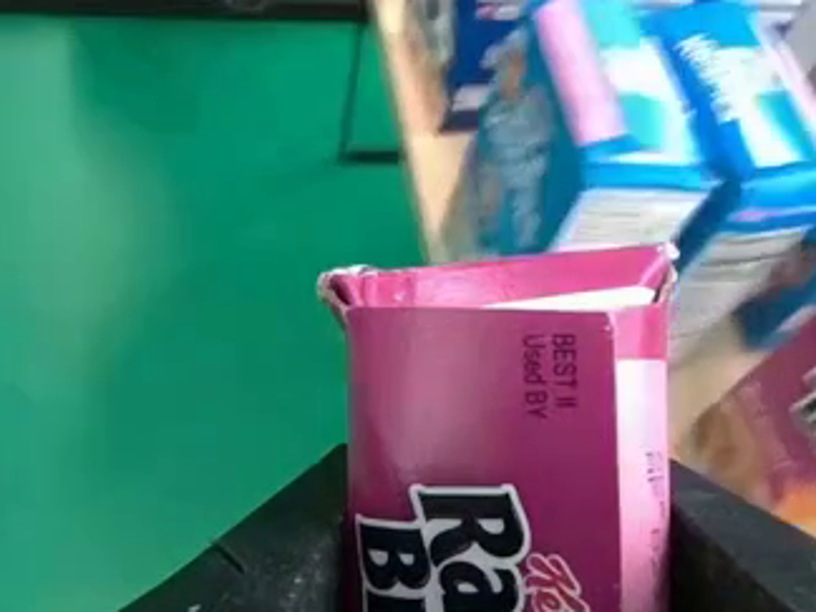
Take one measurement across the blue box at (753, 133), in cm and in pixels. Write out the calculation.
Actual size: about 8.9 cm
Edge pixels: (744, 5), (764, 284)
Size in the image = sqrt((764 - 744)^2 + (284 - 5)^2) = 280 px
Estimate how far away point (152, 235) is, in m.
0.494
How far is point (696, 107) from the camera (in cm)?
23.7
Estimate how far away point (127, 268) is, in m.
0.479
